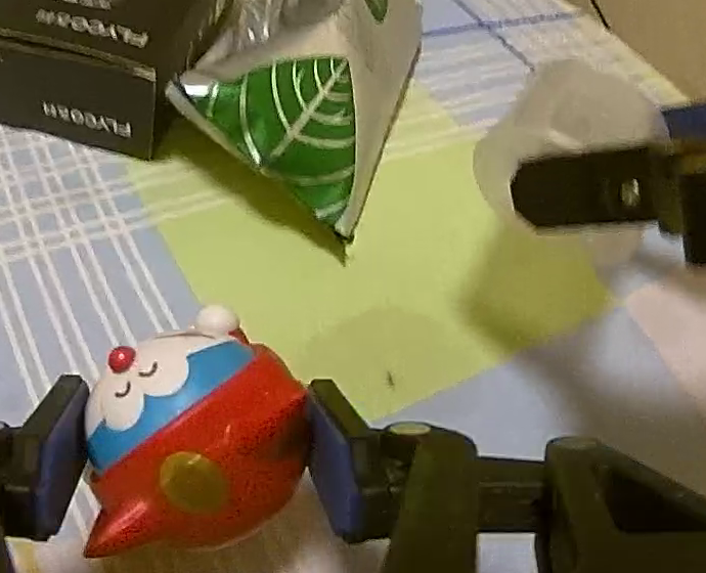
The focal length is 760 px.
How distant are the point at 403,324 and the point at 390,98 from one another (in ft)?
0.352

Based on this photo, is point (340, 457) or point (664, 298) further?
point (664, 298)

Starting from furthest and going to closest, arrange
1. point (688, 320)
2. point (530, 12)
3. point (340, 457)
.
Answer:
point (530, 12), point (688, 320), point (340, 457)

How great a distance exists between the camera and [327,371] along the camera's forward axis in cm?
23.7

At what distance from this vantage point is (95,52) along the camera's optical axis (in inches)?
9.61

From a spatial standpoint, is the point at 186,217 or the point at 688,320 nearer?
the point at 186,217

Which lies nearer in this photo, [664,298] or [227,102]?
[227,102]

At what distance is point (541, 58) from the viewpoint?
0.397m

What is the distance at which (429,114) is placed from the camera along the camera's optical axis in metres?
0.338

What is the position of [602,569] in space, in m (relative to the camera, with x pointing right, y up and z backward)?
(0.026, -0.028, -0.070)

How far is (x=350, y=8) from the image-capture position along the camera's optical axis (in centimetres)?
29.5

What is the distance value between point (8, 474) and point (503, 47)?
0.359 meters

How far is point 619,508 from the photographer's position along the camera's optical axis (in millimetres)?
92

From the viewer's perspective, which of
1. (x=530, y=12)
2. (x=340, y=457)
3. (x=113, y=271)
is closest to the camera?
(x=340, y=457)

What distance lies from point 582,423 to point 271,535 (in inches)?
4.38

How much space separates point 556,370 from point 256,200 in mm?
124

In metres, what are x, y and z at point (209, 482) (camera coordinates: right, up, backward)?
(-0.023, -0.033, -0.124)

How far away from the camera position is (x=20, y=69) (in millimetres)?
248

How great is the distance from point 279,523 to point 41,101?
174 mm

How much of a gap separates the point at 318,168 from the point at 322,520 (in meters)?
0.124

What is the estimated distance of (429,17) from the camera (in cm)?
39.5

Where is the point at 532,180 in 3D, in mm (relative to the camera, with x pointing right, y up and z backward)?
(45, 25, -184)

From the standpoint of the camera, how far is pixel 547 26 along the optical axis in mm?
422
